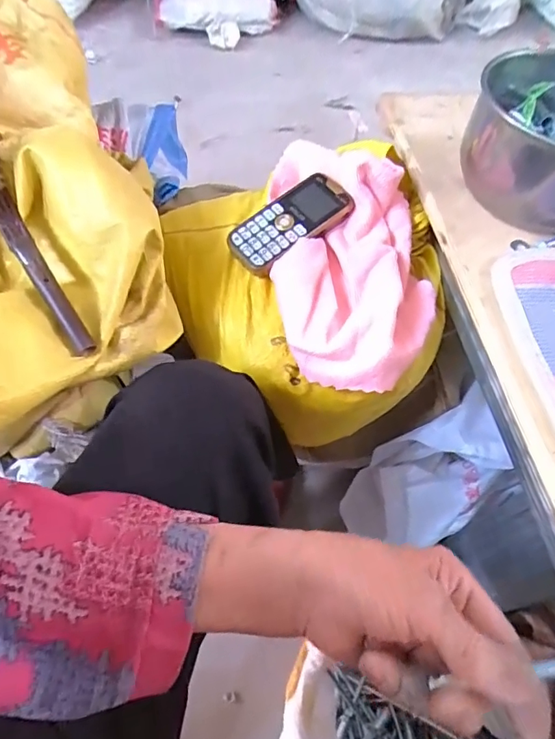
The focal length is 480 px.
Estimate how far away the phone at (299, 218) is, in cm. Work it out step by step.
Edges: (238, 260), (342, 187)
Real size parallel to the image plane ≈ 12.8 cm
Apparent size = √((342 − 238)² + (260 − 187)²) = 127 px
Distance = focal length × real size ÷ apparent size = 480 × 12.8 ÷ 127 = 48.4 cm
